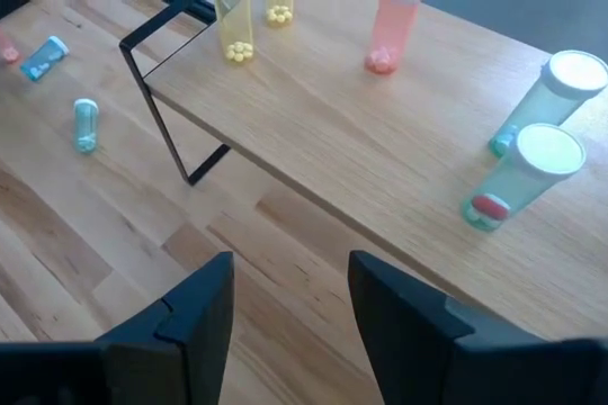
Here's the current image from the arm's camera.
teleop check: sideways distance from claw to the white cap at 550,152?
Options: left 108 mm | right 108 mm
right 108 mm
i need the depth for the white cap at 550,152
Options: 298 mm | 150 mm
150 mm
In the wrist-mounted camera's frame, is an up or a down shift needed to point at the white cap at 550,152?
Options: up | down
up
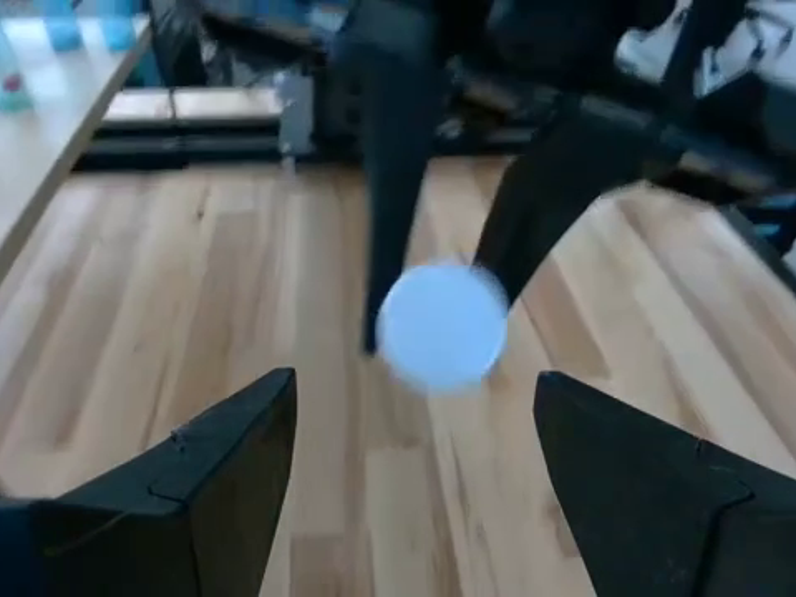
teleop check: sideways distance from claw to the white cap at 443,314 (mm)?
right 3 mm
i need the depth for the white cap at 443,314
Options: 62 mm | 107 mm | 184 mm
107 mm
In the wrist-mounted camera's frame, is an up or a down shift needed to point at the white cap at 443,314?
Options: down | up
up
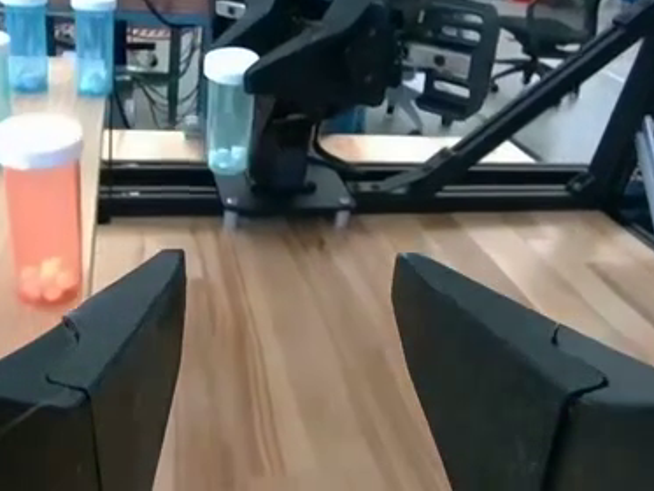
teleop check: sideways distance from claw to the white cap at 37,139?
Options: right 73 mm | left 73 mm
left 73 mm
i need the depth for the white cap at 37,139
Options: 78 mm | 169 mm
169 mm
